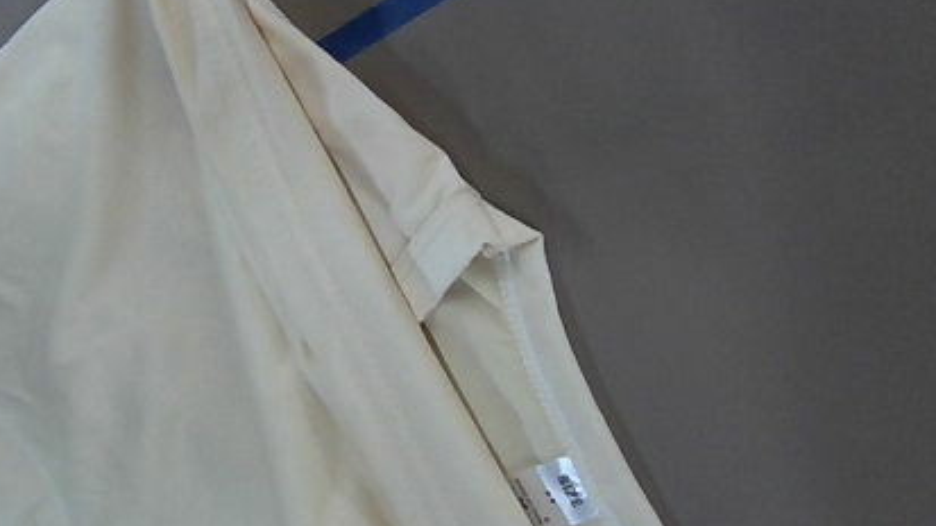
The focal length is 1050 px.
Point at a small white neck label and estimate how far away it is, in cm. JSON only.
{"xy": [551, 488], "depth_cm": 30.7}
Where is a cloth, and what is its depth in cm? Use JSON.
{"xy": [214, 363], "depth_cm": 36.1}
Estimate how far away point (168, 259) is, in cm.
36.3
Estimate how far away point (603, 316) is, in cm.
29.9
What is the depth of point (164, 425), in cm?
37.7
